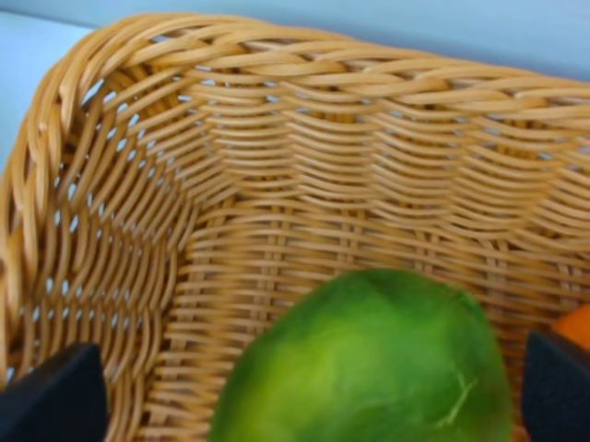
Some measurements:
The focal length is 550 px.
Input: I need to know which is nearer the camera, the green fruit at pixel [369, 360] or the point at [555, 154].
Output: green fruit at pixel [369, 360]
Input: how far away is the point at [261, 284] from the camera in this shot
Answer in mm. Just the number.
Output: 189
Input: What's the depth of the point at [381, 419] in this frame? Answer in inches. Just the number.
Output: 4.7
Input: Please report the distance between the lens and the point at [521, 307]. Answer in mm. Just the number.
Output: 183
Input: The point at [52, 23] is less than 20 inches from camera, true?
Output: yes
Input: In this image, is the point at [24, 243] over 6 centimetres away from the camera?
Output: yes
